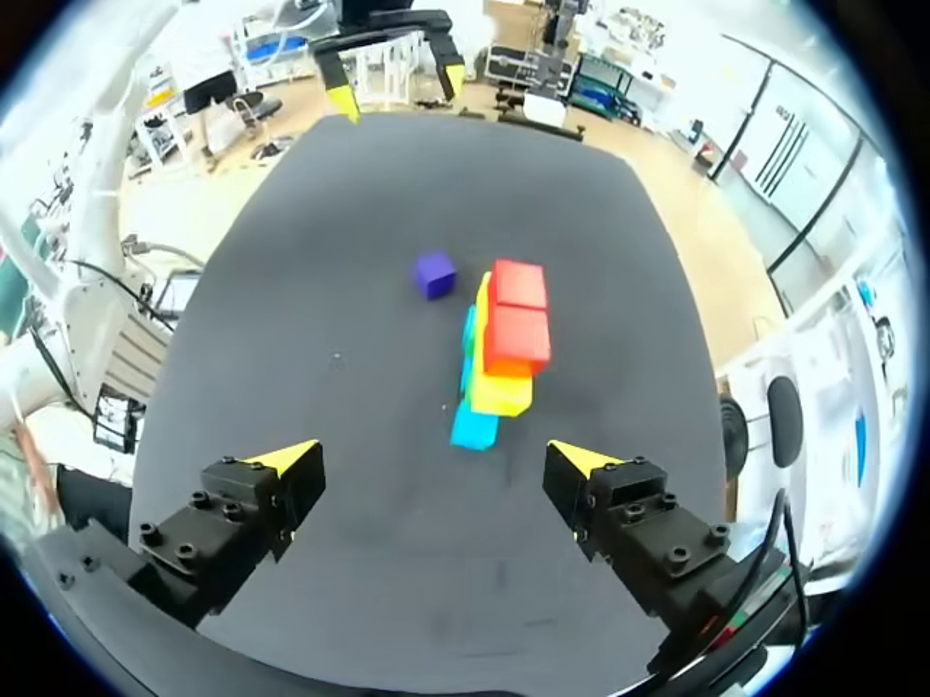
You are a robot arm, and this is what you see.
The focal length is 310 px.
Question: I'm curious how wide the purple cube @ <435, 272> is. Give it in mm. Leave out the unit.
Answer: 34

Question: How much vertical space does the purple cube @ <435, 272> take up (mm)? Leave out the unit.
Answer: 28

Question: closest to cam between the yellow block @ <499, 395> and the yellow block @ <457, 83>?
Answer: yellow block @ <499, 395>

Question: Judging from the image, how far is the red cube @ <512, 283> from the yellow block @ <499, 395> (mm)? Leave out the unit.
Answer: 63

